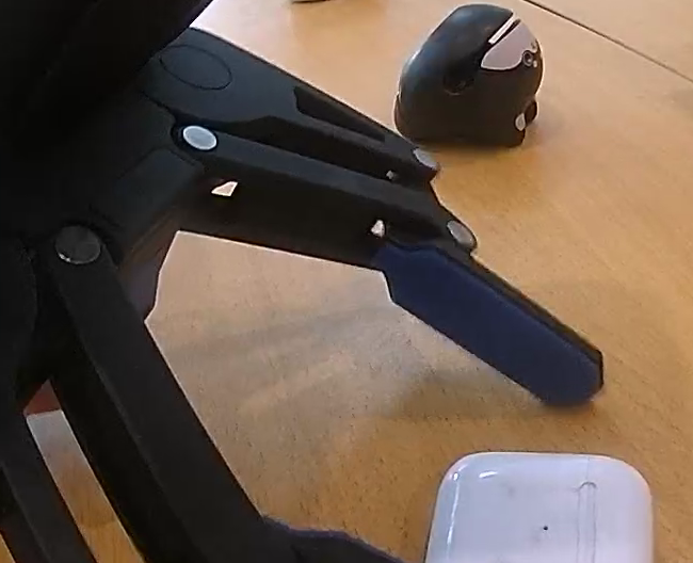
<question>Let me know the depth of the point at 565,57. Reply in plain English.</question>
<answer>Relative to the camera, the point at 565,57 sits at a depth of 13.0 in.</answer>
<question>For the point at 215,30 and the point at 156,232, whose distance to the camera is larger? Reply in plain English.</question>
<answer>Of the pair the point at 215,30 and the point at 156,232, the one farther out is the point at 215,30.</answer>
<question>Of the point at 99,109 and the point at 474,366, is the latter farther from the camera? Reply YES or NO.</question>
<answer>YES</answer>
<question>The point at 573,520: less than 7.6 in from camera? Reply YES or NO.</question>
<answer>YES</answer>
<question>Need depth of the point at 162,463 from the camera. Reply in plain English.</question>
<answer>Measured from the camera, the point at 162,463 is 2.9 in away.</answer>
